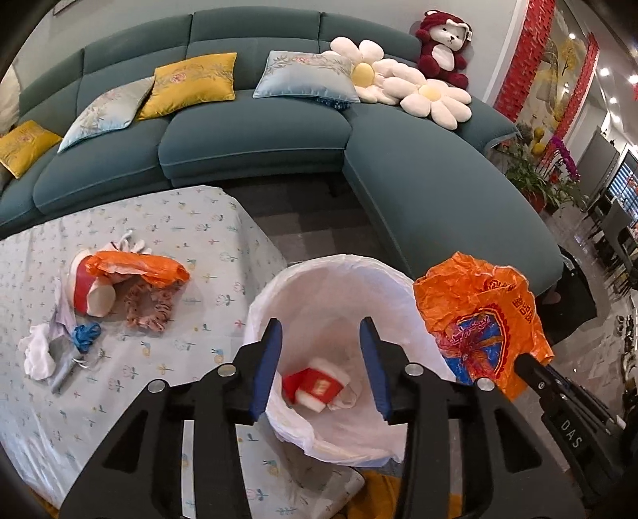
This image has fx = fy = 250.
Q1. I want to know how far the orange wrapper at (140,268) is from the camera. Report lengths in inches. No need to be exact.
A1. Depth: 9 inches.

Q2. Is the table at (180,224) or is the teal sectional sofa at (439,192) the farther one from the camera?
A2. My answer is the teal sectional sofa.

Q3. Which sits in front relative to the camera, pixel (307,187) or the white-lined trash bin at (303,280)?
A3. The white-lined trash bin at (303,280) is nearer.

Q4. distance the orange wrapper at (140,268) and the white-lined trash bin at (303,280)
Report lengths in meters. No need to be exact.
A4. Around 0.20 meters.

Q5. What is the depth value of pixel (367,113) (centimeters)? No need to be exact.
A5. That's 90 centimeters.

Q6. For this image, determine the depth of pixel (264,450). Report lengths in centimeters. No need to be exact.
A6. Close to 19 centimeters.

